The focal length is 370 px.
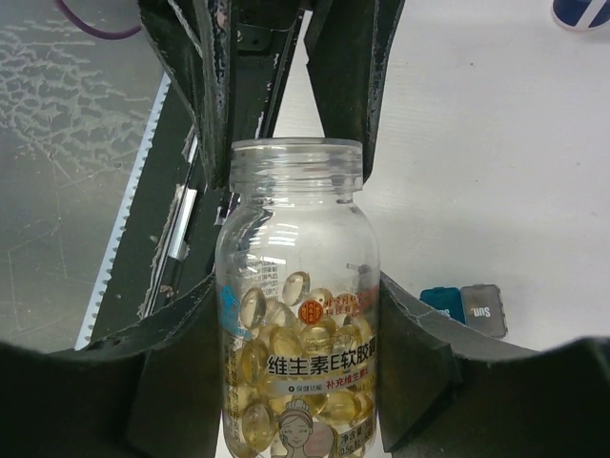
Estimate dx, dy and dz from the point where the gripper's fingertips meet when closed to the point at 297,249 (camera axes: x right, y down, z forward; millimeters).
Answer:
(0, -12, -55)

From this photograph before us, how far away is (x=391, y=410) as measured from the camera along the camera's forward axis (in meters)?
0.104

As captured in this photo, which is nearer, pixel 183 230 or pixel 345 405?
pixel 345 405

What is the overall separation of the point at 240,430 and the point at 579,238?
0.998 feet

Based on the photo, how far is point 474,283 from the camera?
0.974 feet

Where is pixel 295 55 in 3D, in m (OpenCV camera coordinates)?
(-0.009, -0.181, 0.384)

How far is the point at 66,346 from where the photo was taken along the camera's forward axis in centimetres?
34.7

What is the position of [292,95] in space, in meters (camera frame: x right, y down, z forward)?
(-0.013, -0.135, 0.373)

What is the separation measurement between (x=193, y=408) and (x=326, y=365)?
3.4 cm

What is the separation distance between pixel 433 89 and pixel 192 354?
0.337 metres

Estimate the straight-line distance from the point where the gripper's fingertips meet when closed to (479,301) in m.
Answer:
0.183

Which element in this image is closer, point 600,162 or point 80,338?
point 600,162

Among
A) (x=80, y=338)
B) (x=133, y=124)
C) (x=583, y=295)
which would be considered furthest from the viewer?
(x=133, y=124)

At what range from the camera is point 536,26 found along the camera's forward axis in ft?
1.117

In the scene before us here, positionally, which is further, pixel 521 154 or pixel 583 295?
pixel 521 154

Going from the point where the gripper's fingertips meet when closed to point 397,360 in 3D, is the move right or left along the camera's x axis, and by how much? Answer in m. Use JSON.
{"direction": "right", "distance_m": 0.026}

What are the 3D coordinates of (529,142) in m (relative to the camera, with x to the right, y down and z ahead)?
(0.192, -0.075, 0.316)

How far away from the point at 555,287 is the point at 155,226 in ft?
1.147

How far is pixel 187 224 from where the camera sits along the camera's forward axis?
1.170 feet

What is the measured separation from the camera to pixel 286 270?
9.4 cm

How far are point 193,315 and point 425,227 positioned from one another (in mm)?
258

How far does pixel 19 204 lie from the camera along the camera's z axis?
1.309 feet

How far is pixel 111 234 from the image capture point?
14.47 inches

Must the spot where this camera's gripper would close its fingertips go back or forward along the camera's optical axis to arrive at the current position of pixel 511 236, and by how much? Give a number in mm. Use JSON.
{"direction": "forward", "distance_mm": 151}

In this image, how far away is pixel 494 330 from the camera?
26.6 cm

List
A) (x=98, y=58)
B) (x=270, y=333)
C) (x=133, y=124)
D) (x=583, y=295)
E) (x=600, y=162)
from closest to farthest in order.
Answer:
(x=270, y=333)
(x=583, y=295)
(x=600, y=162)
(x=133, y=124)
(x=98, y=58)
